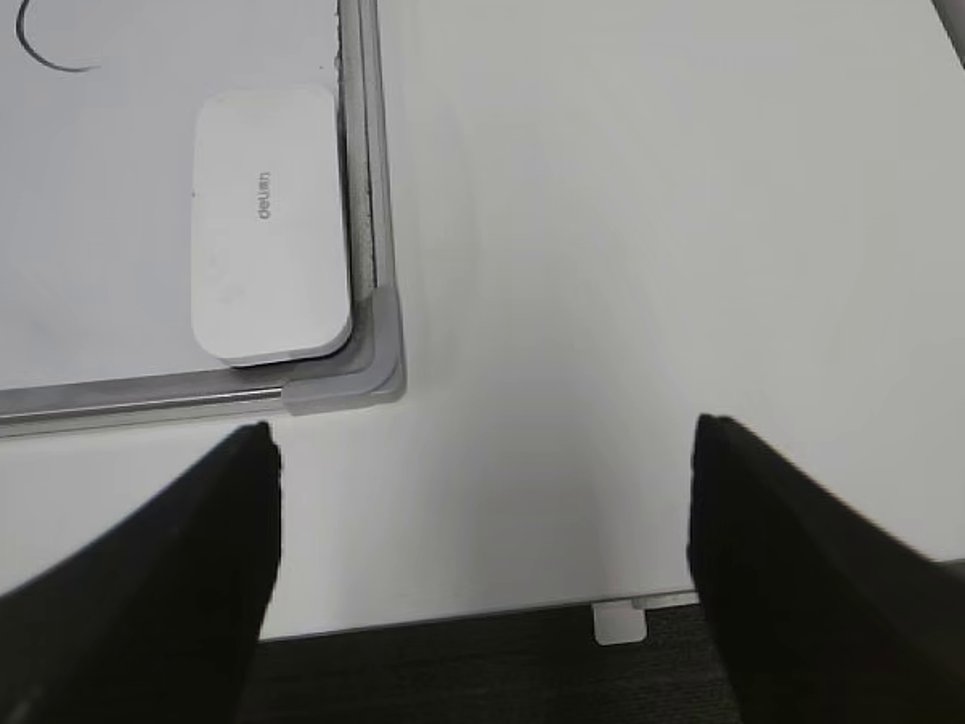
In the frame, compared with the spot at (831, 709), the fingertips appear higher.
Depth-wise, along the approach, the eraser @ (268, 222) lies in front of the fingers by 8.3 in.
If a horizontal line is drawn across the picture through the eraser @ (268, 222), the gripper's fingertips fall below it.
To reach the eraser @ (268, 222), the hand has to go left.
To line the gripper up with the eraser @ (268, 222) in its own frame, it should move 3.3 in left and 1.1 in down.
